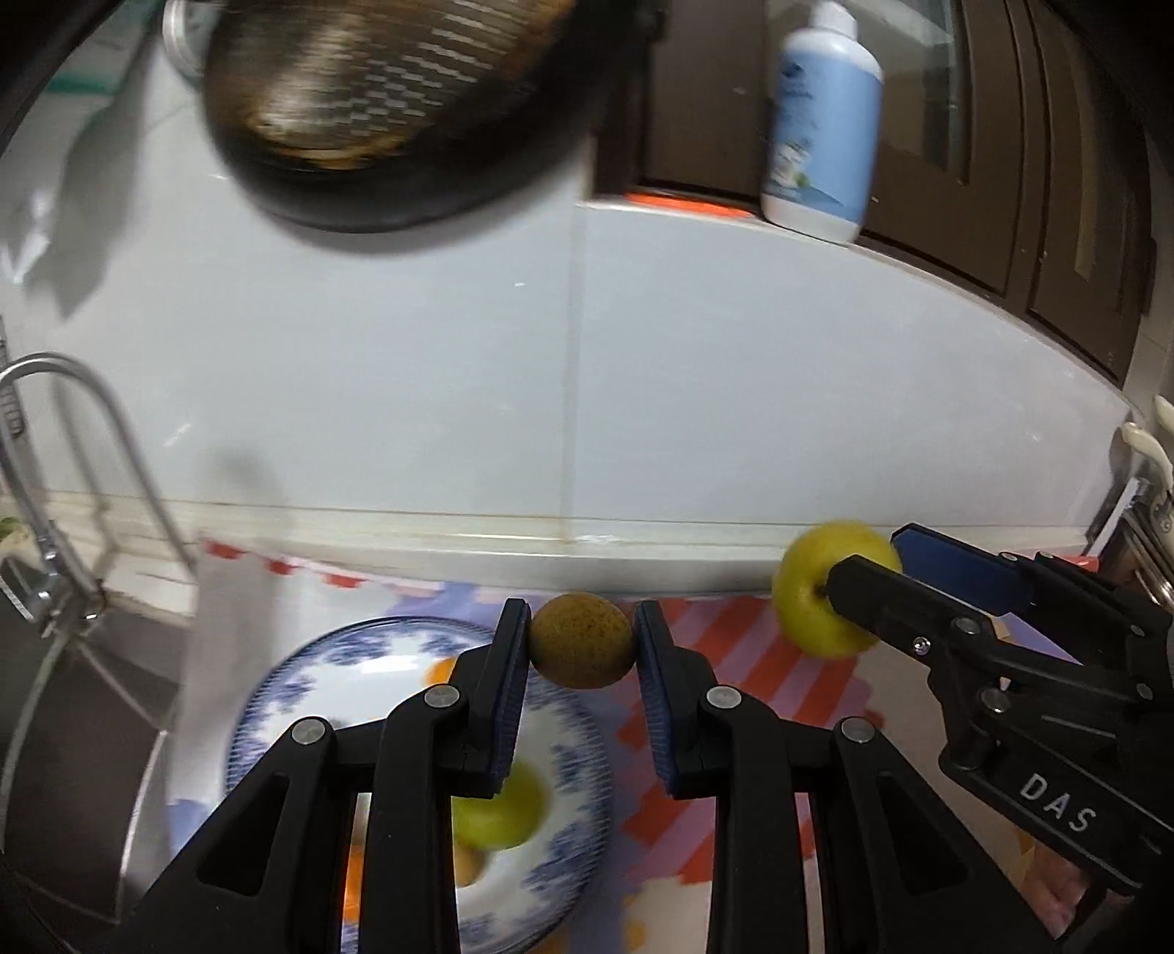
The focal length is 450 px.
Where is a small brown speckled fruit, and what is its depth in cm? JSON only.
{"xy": [582, 641], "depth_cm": 10.4}
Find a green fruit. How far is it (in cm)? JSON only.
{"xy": [508, 812], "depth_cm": 15.5}
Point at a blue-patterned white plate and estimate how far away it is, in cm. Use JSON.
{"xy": [294, 690], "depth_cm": 21.6}
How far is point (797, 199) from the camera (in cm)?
17.7
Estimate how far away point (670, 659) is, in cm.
9.1
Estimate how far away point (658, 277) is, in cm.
19.5
